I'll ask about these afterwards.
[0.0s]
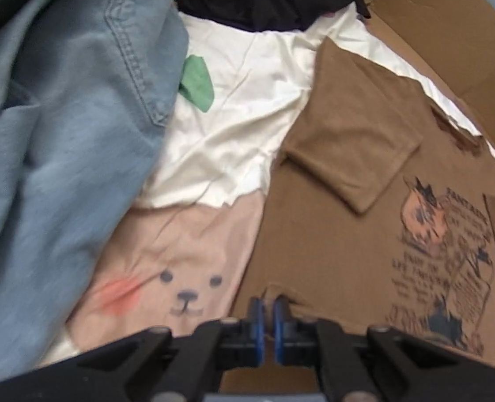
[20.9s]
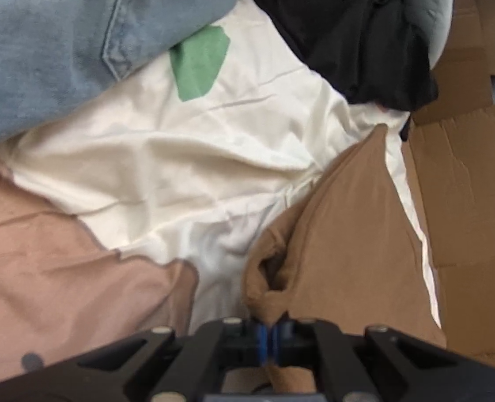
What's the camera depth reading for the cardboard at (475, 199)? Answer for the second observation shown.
54.8cm or so.
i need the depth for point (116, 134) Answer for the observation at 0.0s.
Looks like 24.0cm.
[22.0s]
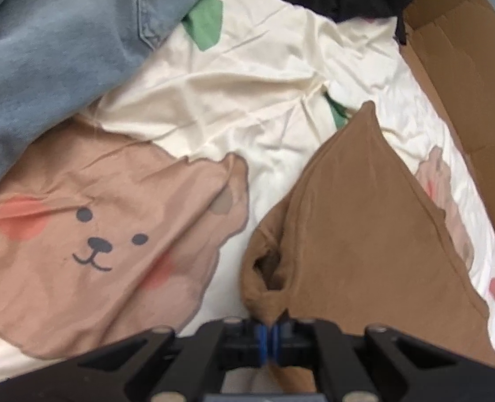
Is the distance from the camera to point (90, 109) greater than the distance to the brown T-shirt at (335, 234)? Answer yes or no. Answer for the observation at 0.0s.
No.
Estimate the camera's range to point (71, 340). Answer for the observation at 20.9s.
I'd estimate 13.2cm.
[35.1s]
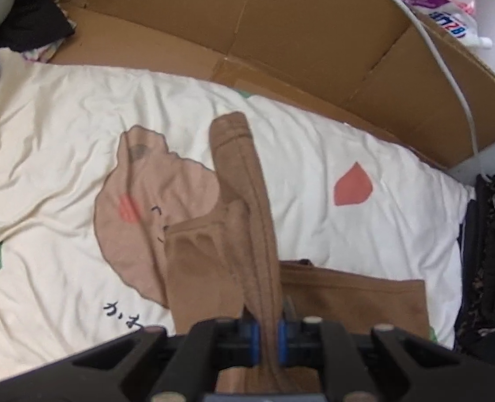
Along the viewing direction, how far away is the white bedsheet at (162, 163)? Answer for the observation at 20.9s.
About 18.7cm.
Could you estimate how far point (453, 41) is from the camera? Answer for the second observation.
Estimated at 54.0cm.
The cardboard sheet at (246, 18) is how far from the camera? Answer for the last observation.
43.3cm from the camera.
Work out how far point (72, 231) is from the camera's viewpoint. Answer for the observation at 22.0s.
The depth is 19.6cm.
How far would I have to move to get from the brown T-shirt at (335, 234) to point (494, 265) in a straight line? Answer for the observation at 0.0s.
roughly 30.6cm
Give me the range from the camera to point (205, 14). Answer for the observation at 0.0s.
About 35.9cm.
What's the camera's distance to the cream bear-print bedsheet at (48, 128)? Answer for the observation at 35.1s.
Around 35.4cm.
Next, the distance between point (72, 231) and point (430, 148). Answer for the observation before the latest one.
About 49.6cm.
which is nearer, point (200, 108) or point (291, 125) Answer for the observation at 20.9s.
Point (200, 108), it seems.
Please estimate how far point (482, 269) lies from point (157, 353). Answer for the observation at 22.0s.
Just about 61.0cm.
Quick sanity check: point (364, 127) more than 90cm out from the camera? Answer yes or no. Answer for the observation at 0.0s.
No.
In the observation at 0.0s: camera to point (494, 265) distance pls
About 38.4cm from the camera.
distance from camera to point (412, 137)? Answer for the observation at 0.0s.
40.2cm or so.
